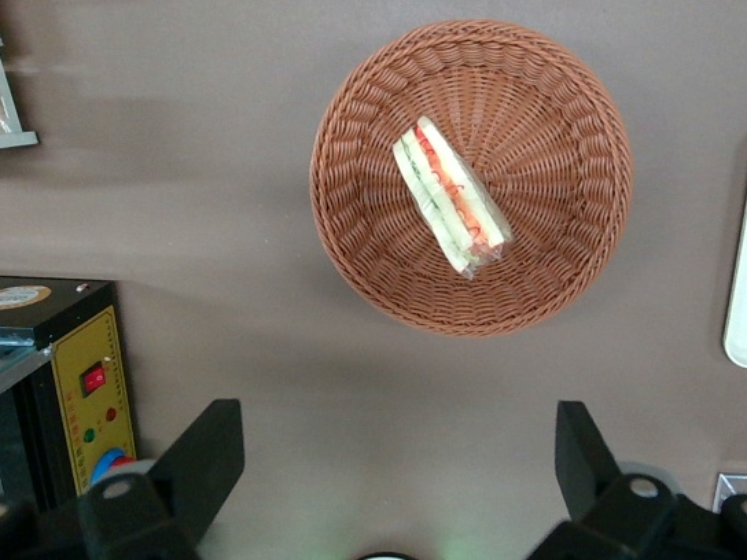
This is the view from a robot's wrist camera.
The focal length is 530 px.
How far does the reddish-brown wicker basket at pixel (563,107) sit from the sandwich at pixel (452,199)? approximately 5.8 in
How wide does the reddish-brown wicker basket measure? approximately 11.5 in
